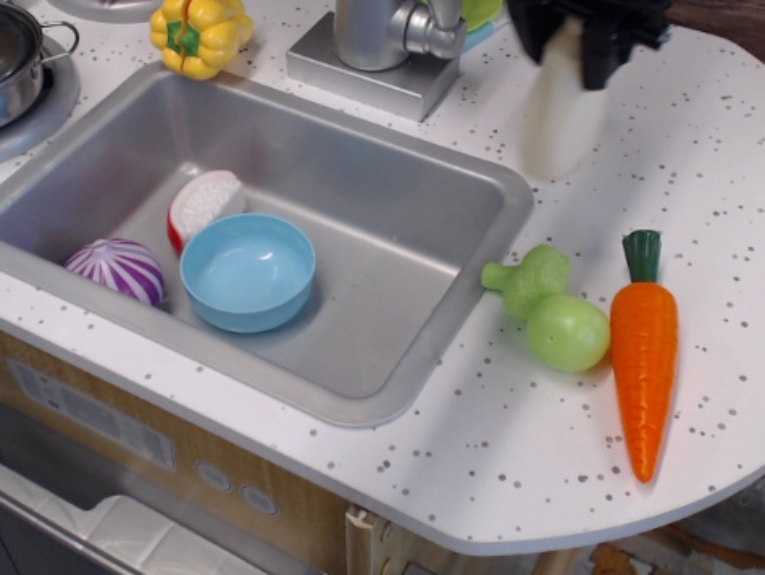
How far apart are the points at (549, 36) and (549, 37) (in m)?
0.001
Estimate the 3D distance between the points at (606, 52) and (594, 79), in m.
0.026
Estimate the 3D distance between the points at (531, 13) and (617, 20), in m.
0.051
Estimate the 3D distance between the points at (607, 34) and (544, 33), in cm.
6.0
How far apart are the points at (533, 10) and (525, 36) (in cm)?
1.5
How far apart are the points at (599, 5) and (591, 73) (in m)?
0.035
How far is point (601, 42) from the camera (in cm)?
44.7
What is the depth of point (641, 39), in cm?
44.2
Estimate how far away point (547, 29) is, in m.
0.498
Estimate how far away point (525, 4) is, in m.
0.468
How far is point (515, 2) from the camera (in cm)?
47.0
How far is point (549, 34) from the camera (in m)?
0.502
